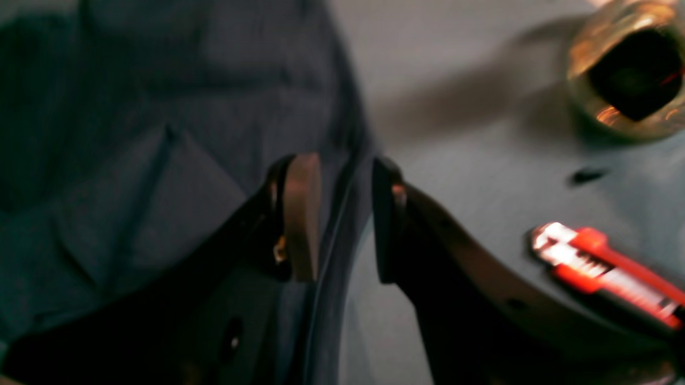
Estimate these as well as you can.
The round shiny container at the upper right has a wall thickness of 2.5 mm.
Operator: Compute the depth of the surface at (145, 234) in camera coordinates. Round it.
Robot: ~8 inches.
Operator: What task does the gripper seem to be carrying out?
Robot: It seems to be reaching down to grasp or handle the dark cloth.
Operator: Compare the depth of the red cutter @ (604, 272) and the surface at (204, 54); which is closer to the camera?
Robot: The red cutter @ (604, 272).
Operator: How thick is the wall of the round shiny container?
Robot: Its wall is 2.5 mm thick.
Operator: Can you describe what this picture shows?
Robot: A dark two-fingered gripper hovers over a crumpled dark cloth on a grey surface, with a red tool-like object and a round shiny container off to the right.
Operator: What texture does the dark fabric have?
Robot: Wrinkled, with soft folds
